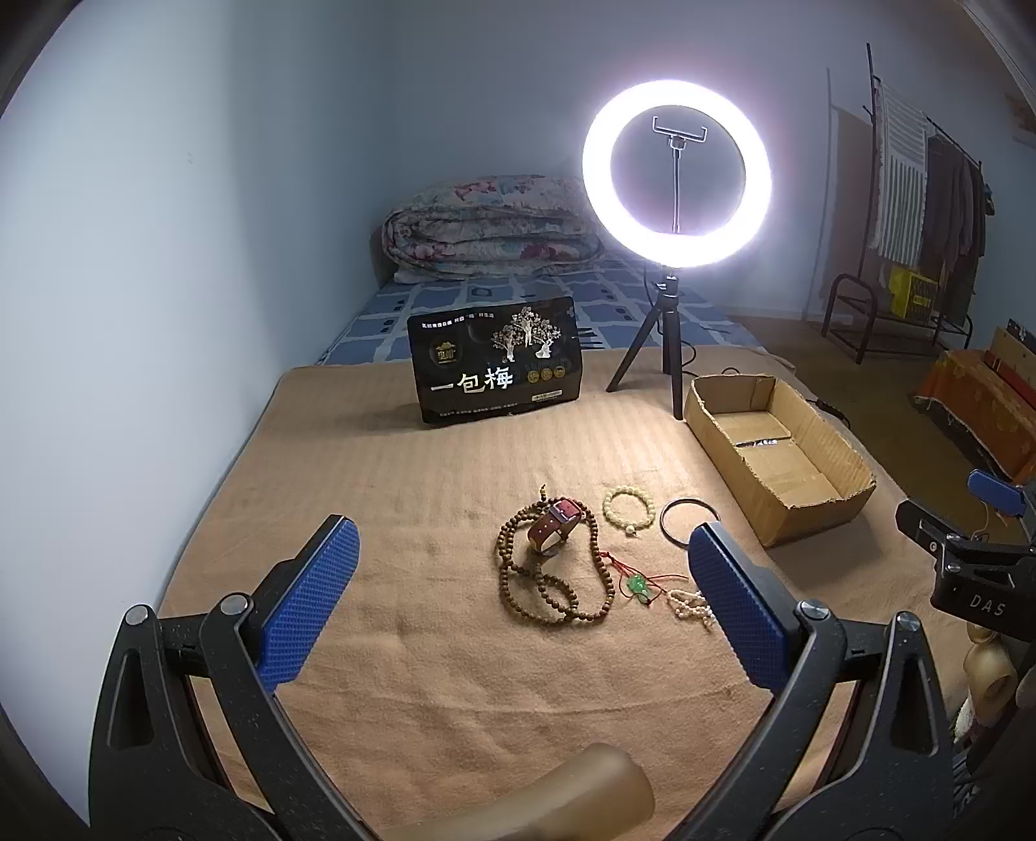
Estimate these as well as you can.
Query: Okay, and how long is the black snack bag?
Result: 235 millimeters
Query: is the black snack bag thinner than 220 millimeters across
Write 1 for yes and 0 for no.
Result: 1
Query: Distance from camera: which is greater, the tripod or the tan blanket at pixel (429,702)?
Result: the tripod
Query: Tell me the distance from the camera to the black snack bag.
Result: 545 millimeters
